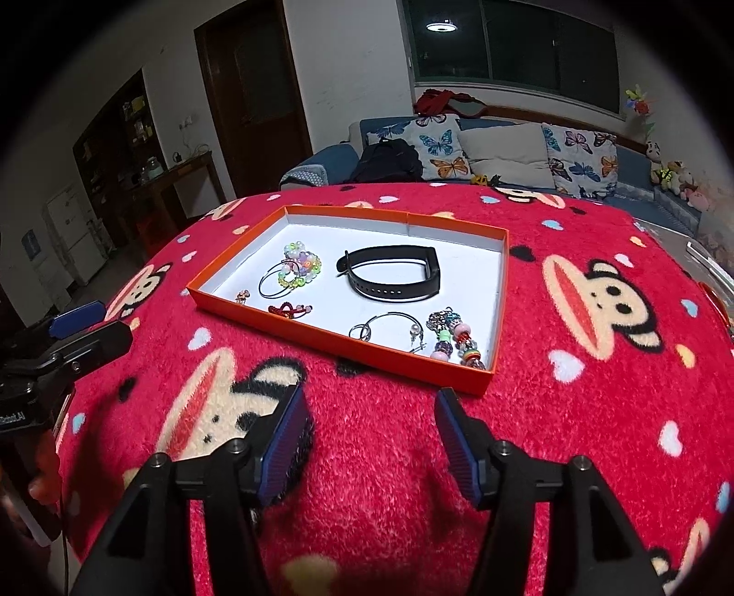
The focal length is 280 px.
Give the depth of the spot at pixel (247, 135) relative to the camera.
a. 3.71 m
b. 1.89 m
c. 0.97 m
b
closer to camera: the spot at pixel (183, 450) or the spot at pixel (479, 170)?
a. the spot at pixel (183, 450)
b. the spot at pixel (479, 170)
a
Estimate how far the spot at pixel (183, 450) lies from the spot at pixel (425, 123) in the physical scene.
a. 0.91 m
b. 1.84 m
b
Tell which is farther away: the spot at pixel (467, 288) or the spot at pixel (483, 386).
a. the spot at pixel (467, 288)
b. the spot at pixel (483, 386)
a
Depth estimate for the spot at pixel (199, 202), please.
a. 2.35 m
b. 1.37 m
a
